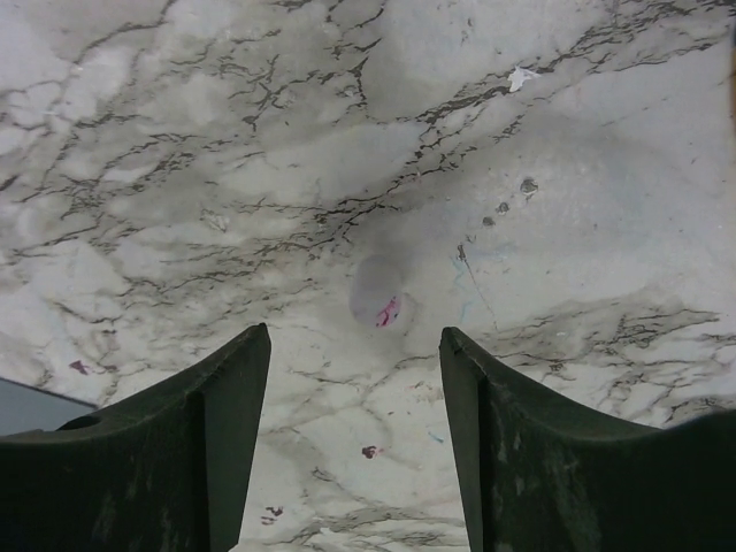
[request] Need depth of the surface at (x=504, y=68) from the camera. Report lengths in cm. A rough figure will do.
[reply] 15 cm.
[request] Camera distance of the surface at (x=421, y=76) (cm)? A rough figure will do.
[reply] 15 cm.
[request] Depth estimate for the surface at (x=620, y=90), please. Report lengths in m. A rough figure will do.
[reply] 0.15 m.
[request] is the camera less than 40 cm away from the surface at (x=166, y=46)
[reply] Yes.
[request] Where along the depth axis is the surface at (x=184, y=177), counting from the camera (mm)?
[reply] 173 mm.
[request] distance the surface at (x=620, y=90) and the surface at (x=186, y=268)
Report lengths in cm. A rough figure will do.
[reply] 18 cm.
